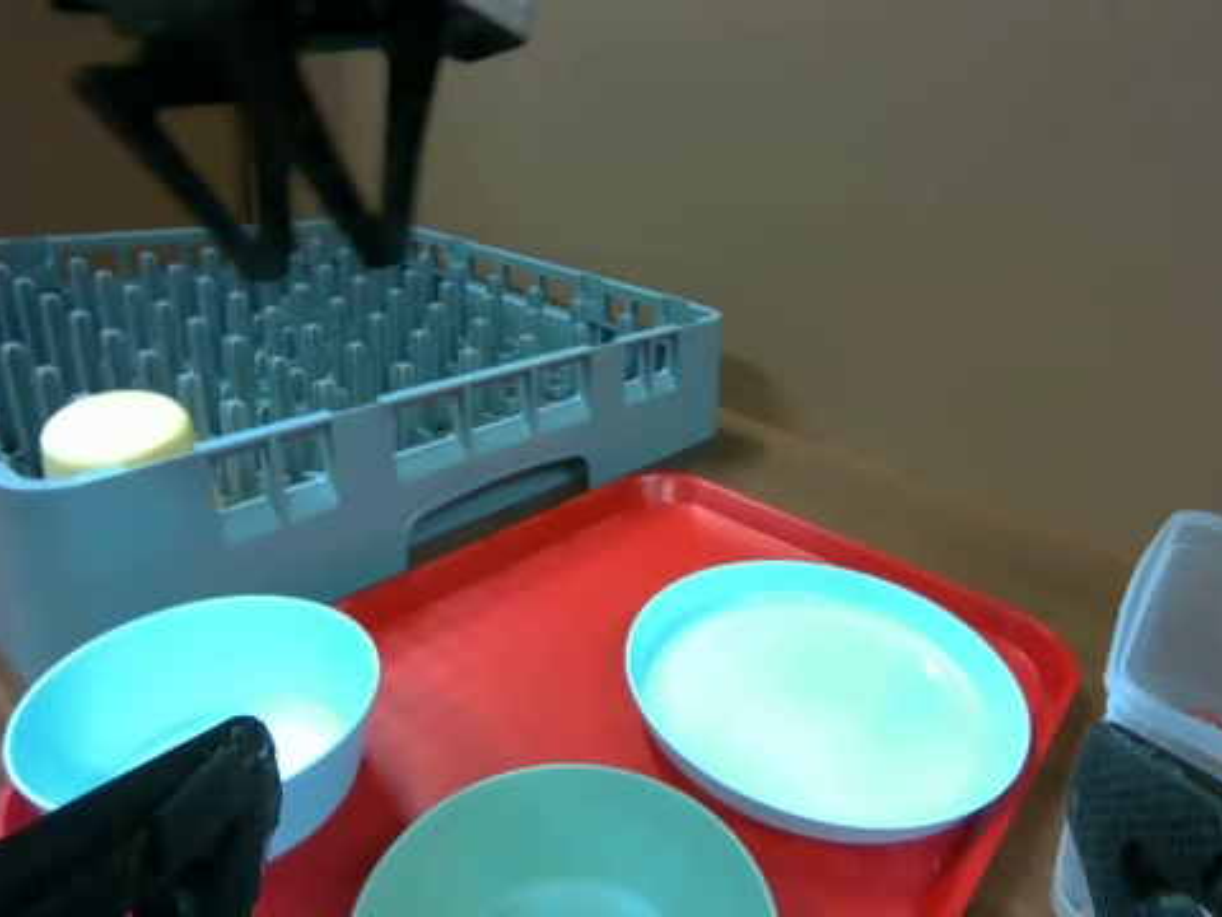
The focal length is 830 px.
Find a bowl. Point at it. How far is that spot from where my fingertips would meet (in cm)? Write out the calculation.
Where the fingertips would meet: pixel (672, 759), depth ~ 9.5 cm
Bowl: pixel (266, 658), depth ~ 34.5 cm
Forward = object depth - fingertip depth = 34.5 - 9.5 = 25.0 cm
Right of the fingertips ~ -17.1 cm
Down from the fingertips ~ 5.0 cm
Straight-line distance = sqrt(forward**2 + right**2 + down**2) = sqrt(25.0**2 + (-17.1)**2 + 5.0**2) = 30.7 cm
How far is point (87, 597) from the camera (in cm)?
33.6
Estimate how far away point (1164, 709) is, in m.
0.250
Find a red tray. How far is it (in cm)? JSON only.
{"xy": [497, 625], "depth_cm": 42.2}
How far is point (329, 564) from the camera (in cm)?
42.1
